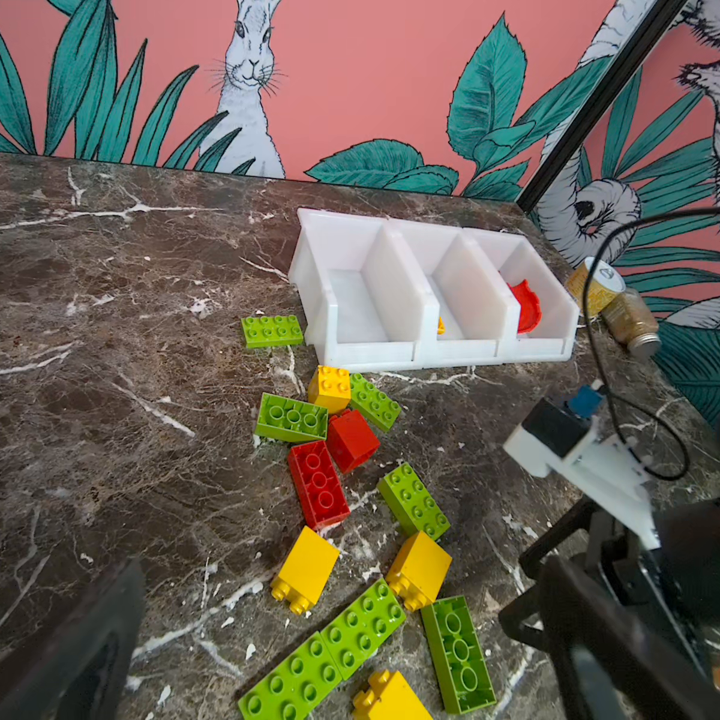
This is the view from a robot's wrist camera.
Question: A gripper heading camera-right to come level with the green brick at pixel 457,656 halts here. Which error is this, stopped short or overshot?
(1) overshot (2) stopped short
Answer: (2)

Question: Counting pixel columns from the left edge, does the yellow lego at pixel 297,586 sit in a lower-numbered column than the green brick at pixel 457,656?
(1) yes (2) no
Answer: (1)

